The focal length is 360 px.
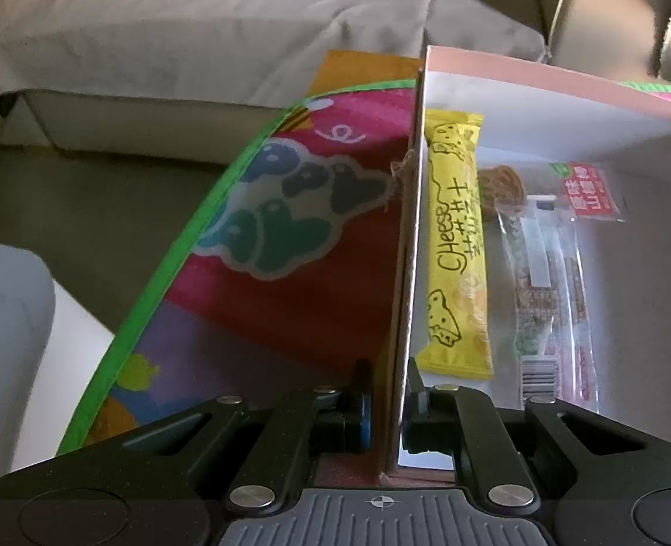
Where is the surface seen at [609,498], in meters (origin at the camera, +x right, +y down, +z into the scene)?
(0.049, 0.043, 0.043)

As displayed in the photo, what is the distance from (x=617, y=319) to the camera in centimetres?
17.0

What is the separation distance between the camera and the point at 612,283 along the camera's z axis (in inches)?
7.05

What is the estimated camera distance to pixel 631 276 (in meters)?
0.181

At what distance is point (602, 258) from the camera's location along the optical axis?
0.187 meters

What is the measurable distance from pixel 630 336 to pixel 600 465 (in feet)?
0.549

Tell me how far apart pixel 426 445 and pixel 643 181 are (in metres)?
0.268

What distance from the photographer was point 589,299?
0.579 feet

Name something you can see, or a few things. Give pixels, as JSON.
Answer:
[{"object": "grey sofa", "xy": [204, 10]}, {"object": "yellow cheese stick packet", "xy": [456, 251]}, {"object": "colourful play mat", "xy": [286, 239]}]

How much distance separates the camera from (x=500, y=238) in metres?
0.194

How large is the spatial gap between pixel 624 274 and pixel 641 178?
0.096 meters

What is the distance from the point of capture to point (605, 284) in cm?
17.9

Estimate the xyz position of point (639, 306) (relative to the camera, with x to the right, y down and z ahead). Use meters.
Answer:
(0.194, 0.022, 0.171)

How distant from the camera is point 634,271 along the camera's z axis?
0.182m
